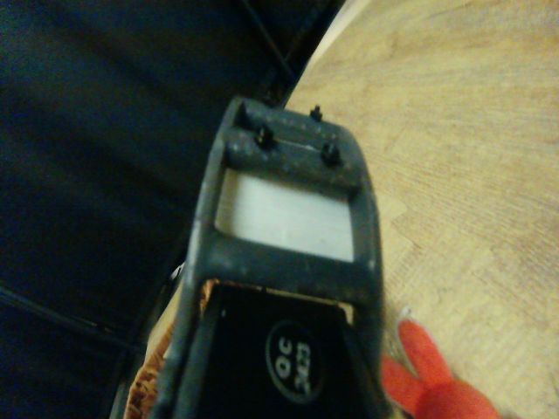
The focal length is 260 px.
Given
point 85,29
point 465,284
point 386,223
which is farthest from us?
point 85,29

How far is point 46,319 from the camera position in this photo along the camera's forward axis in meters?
0.543

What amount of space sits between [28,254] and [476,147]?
0.665 m

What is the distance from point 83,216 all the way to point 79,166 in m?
0.096

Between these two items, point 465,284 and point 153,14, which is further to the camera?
point 153,14

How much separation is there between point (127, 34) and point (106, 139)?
0.185m

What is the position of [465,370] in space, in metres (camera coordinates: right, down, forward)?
(0.114, 0.091, 0.138)

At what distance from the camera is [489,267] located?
0.487ft

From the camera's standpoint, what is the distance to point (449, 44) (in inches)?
9.50

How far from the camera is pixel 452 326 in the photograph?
5.98 inches

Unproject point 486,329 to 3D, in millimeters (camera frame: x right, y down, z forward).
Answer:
(125, 69, 138)

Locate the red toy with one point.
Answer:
(437,395)

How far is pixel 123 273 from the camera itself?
57.7cm

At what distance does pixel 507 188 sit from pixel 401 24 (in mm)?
265

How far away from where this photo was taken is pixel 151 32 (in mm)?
469

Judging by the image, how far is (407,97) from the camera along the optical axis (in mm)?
259

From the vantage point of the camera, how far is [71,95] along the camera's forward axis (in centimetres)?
46.1

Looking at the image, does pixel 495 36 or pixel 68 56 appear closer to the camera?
pixel 495 36
